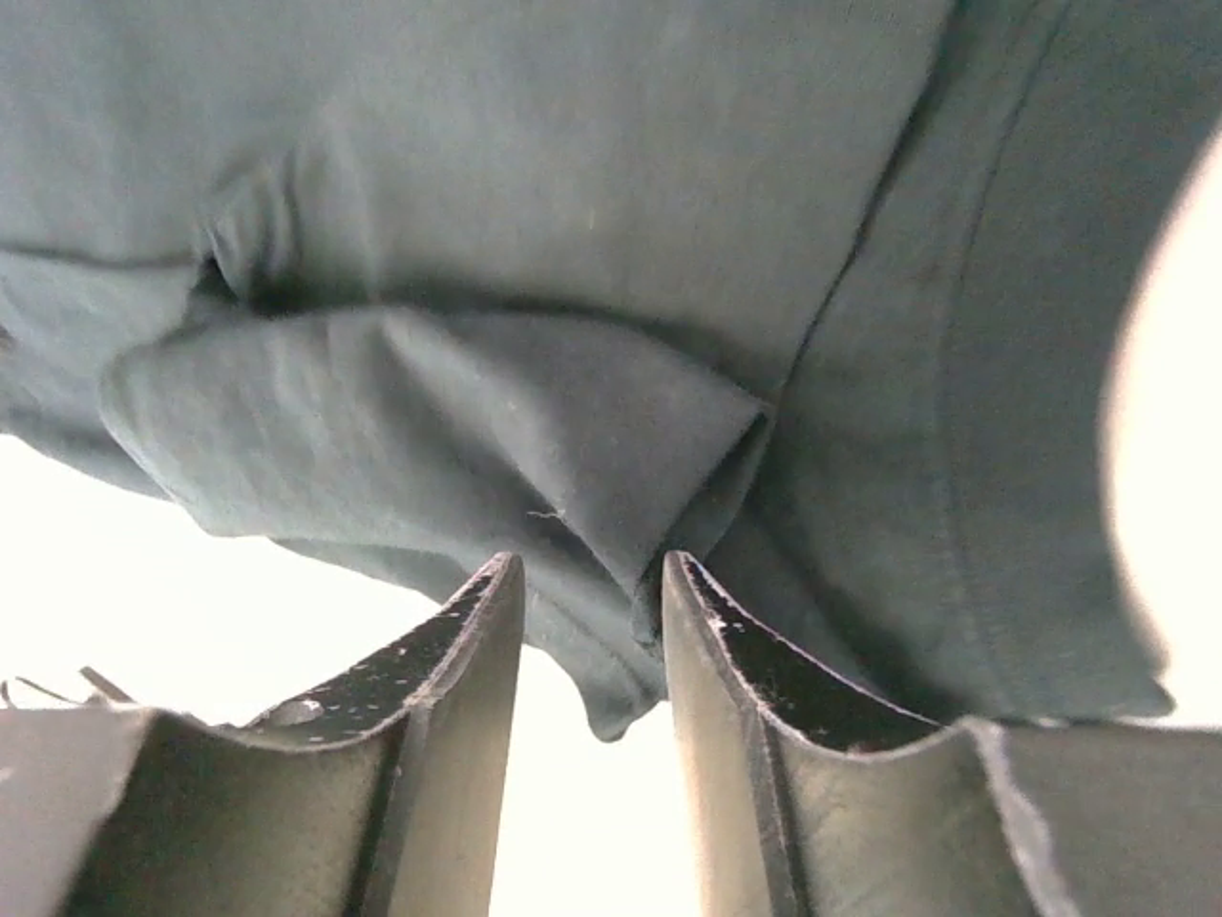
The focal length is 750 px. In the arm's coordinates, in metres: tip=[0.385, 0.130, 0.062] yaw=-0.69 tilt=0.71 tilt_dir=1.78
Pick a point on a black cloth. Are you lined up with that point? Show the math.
Black cloth: pixel (587, 287)
Going straight down, the gripper lands at: (620, 543)
Error right in the picture ≈ -0.028 m
Error up in the picture ≈ 0.044 m
Picture right, in the arm's axes = (cos(yaw), sin(yaw)) = (cos(-0.69), sin(-0.69)) = (0.771, -0.637)
Picture up, in the arm's axes = (-sin(yaw), cos(yaw)) = (0.637, 0.771)
Move = error right * picture right + error up * picture up = -0.028 * (0.771, -0.637) + 0.044 * (0.637, 0.771) = (0.006, 0.052) m
New position = tip + move = (0.385, 0.130) + (0.006, 0.052) = (0.391, 0.182) m
Distance to move = sqrt(0.006^2 + 0.052^2) = 0.052 m
Lined up (within 0.02 m)? 0.052 >= 0.02, so no
